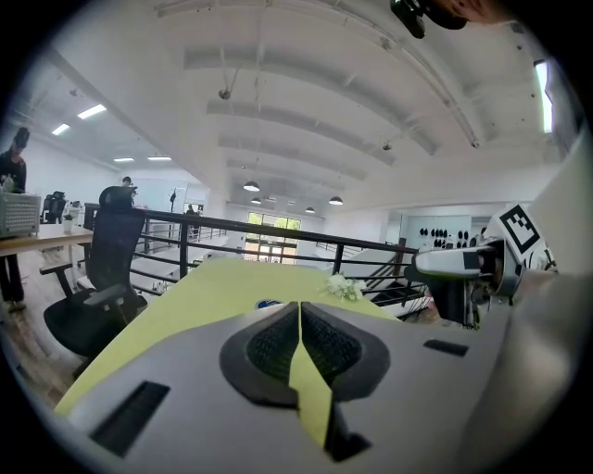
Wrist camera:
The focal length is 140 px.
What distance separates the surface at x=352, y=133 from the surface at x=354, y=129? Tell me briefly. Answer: 0.18 m or so.
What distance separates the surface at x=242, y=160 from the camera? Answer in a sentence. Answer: It's roughly 4.69 m from the lens.
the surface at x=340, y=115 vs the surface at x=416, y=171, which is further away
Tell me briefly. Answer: The surface at x=416, y=171, I'd say.
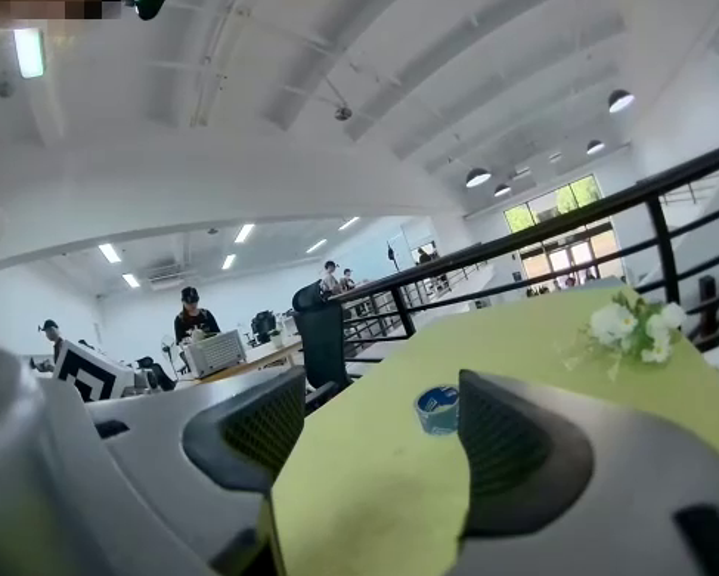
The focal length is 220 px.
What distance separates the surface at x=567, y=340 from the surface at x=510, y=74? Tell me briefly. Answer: 4.70 m or so.
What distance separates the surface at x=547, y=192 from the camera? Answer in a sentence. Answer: It's roughly 4.67 m from the lens.
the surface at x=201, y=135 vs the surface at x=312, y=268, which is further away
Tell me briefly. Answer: The surface at x=312, y=268, I'd say.
